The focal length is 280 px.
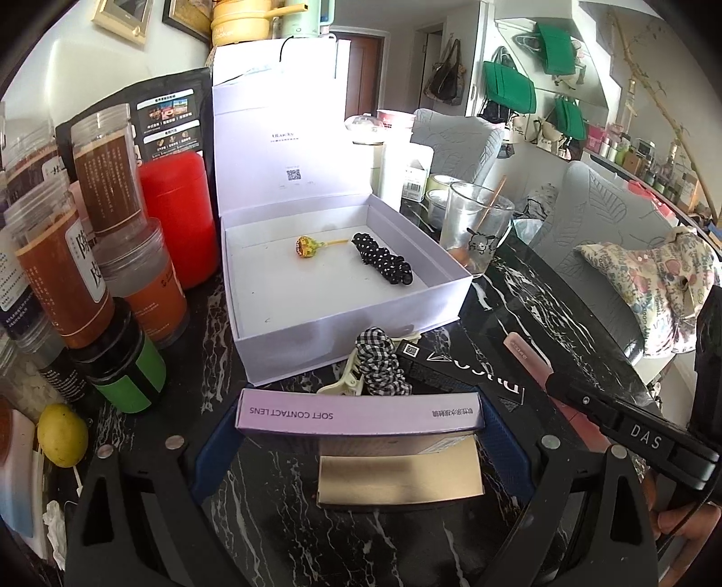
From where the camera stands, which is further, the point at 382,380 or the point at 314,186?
the point at 314,186

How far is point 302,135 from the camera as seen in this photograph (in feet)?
1.245

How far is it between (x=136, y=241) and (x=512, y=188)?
8.463 ft

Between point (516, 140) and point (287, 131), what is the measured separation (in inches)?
84.30

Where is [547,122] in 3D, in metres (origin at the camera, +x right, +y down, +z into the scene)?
(1.620, -1.582, 1.575)

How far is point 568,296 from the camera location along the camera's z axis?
35.0 cm

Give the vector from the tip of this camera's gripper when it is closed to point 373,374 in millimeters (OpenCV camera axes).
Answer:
(11, 15, 66)

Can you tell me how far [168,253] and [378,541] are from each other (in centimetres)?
29.2

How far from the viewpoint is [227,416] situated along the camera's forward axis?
0.271ft

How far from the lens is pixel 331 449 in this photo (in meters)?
0.101

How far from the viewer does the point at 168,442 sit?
6.5 cm

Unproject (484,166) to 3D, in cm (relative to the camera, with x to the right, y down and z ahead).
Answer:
(32.0, -35.6, 59.2)

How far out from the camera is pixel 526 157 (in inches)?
71.39

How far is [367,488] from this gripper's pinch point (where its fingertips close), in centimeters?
6.8

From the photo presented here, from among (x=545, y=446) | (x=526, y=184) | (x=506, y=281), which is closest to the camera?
(x=545, y=446)

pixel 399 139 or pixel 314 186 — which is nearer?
pixel 314 186

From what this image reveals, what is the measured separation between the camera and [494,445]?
0.082m

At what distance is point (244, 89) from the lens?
32.6 cm

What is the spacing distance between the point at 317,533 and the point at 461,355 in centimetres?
20.3

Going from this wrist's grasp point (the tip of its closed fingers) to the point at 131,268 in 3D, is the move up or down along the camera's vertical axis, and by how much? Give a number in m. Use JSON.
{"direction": "up", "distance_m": 0.065}

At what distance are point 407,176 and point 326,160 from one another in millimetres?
200

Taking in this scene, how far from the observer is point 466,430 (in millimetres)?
89

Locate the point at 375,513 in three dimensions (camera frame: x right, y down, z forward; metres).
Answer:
(0.011, 0.141, 0.149)

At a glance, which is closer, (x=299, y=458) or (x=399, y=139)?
(x=299, y=458)

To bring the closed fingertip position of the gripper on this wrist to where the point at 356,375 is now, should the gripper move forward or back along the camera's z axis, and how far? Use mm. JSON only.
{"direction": "forward", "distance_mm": 83}

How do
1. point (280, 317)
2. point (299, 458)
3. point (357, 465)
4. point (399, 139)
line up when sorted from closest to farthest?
point (357, 465)
point (299, 458)
point (280, 317)
point (399, 139)

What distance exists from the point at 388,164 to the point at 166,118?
0.352 metres
